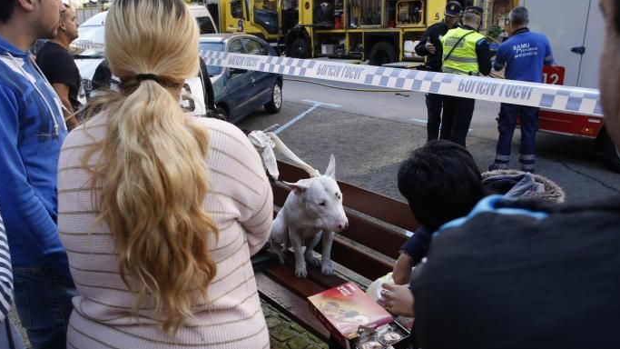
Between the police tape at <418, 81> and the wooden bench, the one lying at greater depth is the police tape.
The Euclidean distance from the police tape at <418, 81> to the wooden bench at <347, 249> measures one hundred fifty-one centimetres.
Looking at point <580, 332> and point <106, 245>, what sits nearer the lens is point <580, 332>.
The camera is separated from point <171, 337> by one hundred thirty-seven centimetres.
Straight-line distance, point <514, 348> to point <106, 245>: ninety-four centimetres.
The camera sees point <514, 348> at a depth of seventy-three centimetres.
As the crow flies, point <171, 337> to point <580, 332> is ninety-two centimetres.
